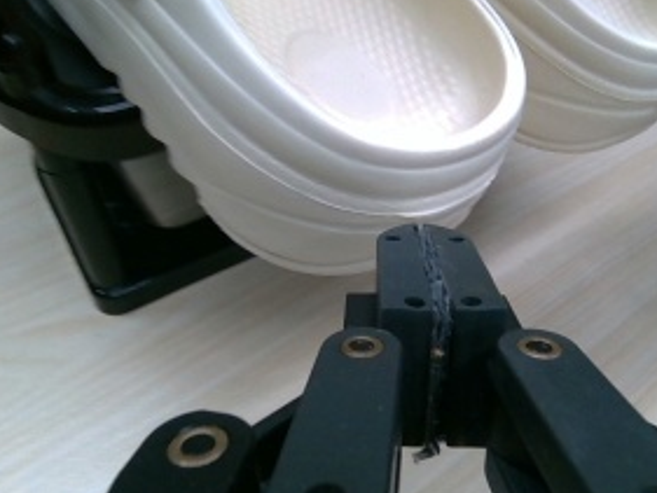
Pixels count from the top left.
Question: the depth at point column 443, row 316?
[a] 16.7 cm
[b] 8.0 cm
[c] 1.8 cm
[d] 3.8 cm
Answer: b

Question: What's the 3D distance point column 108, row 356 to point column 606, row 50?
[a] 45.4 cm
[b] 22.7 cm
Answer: b

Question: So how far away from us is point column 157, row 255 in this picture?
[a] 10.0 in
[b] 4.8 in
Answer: a

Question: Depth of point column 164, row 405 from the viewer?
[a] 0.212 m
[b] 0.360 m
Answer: a

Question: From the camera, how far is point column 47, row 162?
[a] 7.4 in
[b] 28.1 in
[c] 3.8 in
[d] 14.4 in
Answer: a

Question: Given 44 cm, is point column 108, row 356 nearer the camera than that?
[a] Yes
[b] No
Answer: a

